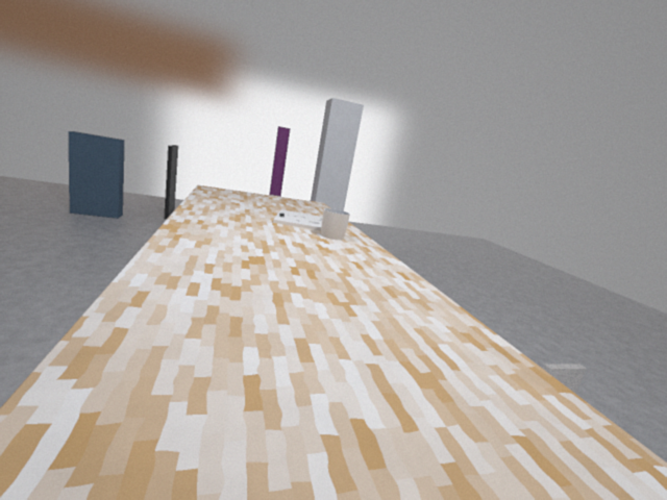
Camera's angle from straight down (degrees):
75°
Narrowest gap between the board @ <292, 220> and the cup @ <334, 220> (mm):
21 mm
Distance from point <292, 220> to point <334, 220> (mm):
176 mm
